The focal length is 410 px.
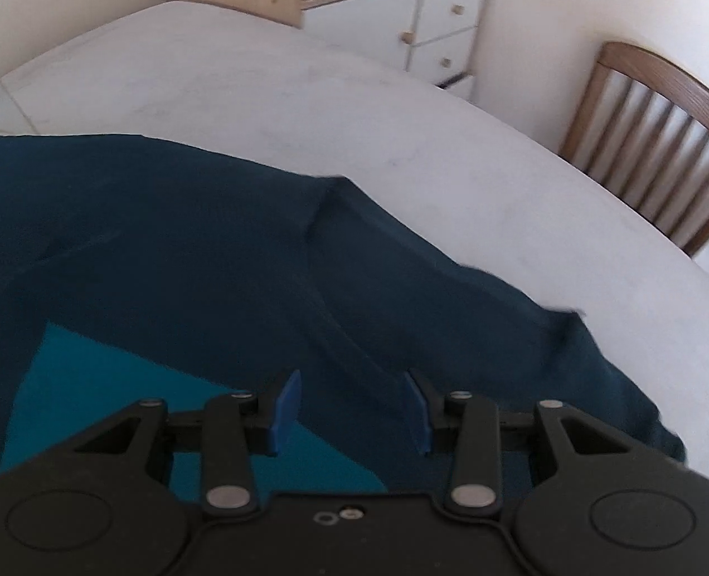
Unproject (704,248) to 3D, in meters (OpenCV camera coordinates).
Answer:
(0.851, -0.093, 0.741)

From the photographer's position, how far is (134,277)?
210 millimetres

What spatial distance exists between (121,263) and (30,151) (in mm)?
202

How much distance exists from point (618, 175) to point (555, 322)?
0.81m

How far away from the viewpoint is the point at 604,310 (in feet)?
0.76

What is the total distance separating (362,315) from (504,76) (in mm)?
917

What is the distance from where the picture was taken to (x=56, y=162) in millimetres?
266

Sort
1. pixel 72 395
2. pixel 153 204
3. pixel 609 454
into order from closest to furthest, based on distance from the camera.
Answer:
1. pixel 609 454
2. pixel 72 395
3. pixel 153 204

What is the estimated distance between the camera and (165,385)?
179 millimetres

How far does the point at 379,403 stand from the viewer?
0.606 ft

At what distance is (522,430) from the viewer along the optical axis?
0.08 metres

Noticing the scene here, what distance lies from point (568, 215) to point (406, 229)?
132 mm

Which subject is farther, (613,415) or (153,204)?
(153,204)

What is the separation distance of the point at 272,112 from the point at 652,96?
2.591ft

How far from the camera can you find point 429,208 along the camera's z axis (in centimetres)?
26.4

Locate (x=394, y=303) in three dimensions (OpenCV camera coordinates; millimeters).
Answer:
(21, 8, 215)

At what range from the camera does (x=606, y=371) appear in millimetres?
193

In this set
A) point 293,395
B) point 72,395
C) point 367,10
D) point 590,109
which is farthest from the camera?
point 590,109

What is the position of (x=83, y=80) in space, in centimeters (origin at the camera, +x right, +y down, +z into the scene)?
(-30.6, -23.2, 35.0)

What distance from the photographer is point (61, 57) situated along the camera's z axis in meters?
0.39

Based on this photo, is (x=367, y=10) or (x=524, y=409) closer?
(x=524, y=409)

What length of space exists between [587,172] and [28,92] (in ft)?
3.47

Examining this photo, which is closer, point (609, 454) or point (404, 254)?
point (609, 454)
